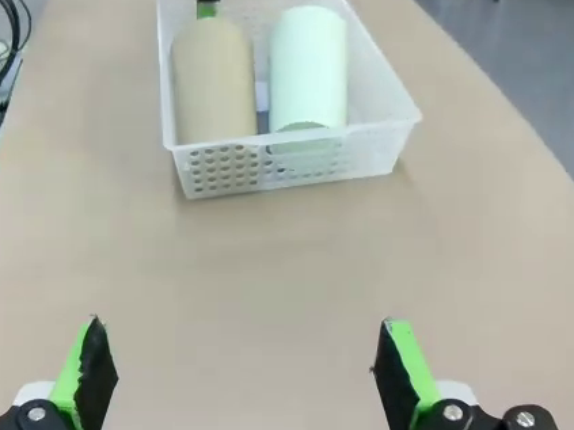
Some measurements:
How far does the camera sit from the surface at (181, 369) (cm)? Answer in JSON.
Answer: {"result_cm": 32}
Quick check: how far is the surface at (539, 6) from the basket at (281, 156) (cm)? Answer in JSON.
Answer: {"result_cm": 318}
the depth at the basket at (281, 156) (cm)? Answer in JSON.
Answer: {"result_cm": 40}
